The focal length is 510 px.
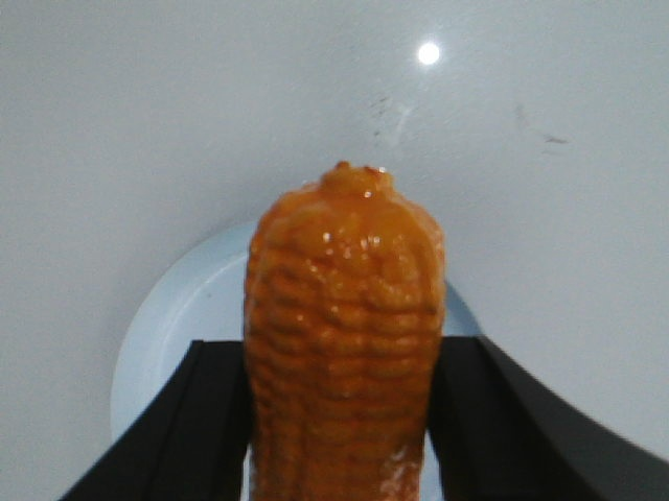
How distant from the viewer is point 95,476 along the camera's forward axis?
73 mm

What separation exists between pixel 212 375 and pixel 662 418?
0.233 m

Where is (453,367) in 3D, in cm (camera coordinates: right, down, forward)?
(2.4, 2.6, 10.2)

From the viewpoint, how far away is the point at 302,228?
9.2 centimetres

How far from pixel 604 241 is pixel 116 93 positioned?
0.272 metres

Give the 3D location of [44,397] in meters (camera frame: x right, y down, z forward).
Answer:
(-0.151, 0.084, 0.273)

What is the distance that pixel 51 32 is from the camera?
30.5 cm

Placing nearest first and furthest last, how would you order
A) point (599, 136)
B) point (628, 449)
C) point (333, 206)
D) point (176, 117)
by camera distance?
point (628, 449) → point (333, 206) → point (599, 136) → point (176, 117)

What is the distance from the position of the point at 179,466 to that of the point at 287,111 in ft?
0.755

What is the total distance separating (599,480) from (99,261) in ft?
0.879

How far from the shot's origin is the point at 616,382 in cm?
24.4

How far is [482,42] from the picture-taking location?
0.907ft

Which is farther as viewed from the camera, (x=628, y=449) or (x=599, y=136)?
(x=599, y=136)

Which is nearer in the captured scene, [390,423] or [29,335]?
[390,423]

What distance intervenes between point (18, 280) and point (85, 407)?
3.13 inches

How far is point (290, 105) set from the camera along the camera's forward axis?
11.11 inches

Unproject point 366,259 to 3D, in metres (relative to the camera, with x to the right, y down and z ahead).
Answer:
(0.006, 0.004, 0.091)

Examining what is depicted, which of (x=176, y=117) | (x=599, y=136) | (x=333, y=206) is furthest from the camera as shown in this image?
(x=176, y=117)

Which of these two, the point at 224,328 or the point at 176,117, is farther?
the point at 176,117

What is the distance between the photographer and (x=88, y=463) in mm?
266

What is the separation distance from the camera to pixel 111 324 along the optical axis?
0.903 ft

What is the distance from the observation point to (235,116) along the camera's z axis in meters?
0.285

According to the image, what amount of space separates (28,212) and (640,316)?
0.323 metres
